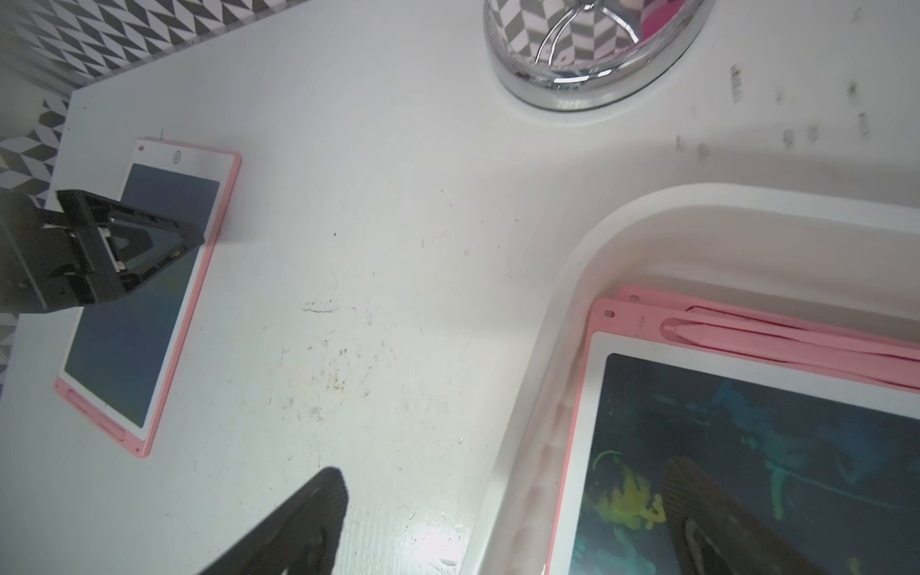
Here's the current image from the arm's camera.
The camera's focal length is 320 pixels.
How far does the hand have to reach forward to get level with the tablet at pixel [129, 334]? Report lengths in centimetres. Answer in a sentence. In the gripper's forward direction, the gap from the tips to the tablet at pixel [129, 334] measures 21.5cm.
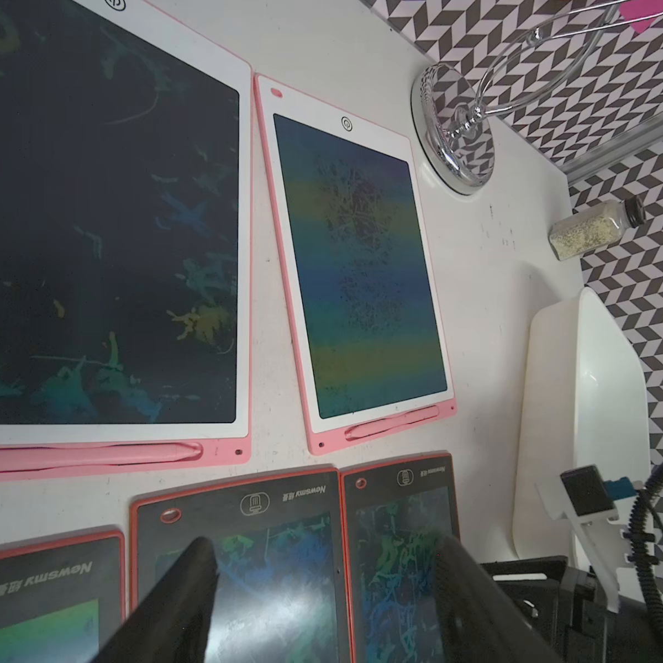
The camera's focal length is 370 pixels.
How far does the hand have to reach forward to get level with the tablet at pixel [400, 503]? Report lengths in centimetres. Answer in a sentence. In the gripper's forward direction, the gap from the tips to the tablet at pixel [400, 503] measures 17.1cm.
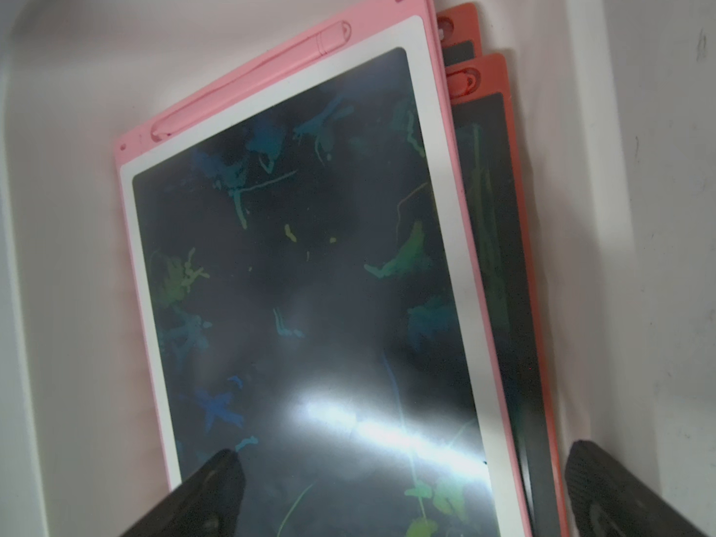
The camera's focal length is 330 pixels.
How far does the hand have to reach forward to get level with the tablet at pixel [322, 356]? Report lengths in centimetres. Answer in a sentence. In the gripper's forward direction, the gap from the tips to the tablet at pixel [322, 356] measures 5.4cm.
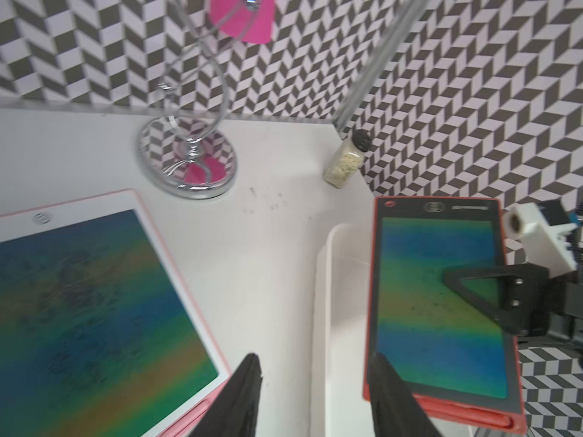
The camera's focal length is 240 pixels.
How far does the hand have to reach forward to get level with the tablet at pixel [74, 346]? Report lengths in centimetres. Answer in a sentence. In the gripper's forward direction, the gap from the tips to the tablet at pixel [74, 346] measures 10.7cm.
